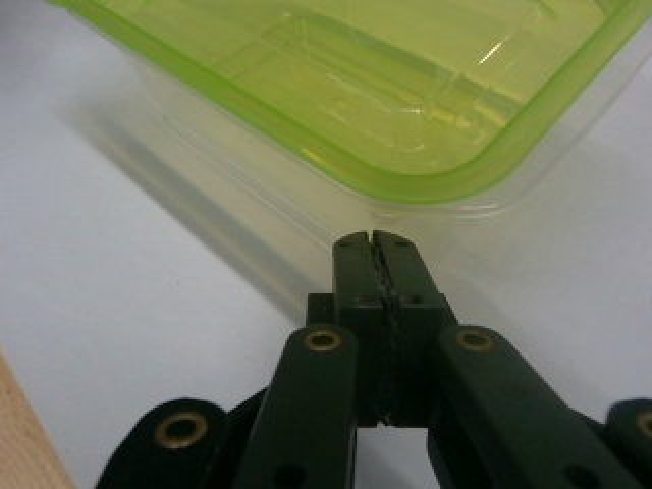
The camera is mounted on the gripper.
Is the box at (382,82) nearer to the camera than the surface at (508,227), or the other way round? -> the surface at (508,227)
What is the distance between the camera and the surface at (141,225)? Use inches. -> 5.8 inches
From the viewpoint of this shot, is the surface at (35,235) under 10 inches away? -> yes
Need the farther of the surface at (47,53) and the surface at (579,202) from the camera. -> the surface at (47,53)
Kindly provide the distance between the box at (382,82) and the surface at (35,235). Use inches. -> 5.4 inches
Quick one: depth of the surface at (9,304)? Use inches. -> 5.3 inches
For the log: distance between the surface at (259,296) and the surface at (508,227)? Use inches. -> 3.0 inches
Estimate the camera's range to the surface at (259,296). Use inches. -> 5.1 inches
